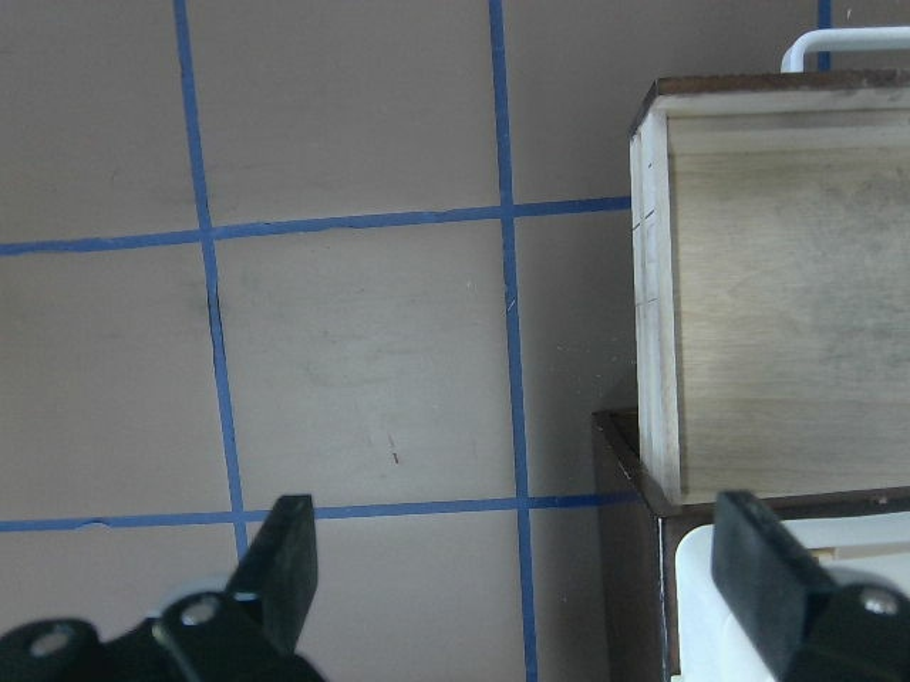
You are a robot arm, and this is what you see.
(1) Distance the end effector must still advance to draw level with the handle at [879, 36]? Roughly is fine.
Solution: 25 centimetres.
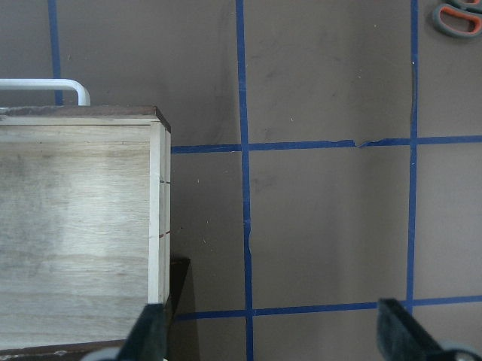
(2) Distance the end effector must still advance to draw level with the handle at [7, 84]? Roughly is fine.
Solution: 19 centimetres.
